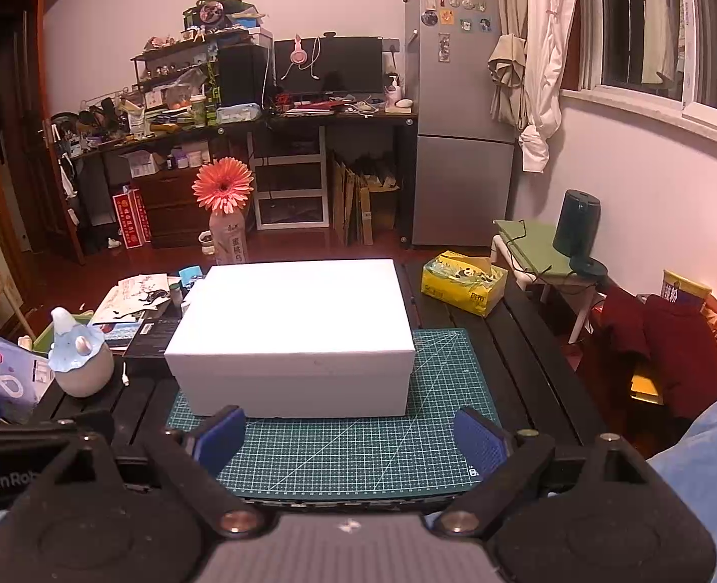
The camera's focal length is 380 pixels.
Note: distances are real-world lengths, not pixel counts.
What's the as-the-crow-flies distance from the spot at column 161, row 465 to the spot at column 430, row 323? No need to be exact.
59 centimetres
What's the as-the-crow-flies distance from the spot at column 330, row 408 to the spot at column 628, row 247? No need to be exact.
114 centimetres
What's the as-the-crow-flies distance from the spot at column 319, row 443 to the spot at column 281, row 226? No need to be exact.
199 centimetres
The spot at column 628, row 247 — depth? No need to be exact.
101 centimetres
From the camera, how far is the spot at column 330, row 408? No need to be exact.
45 centimetres
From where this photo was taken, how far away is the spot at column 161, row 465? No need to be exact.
7 centimetres
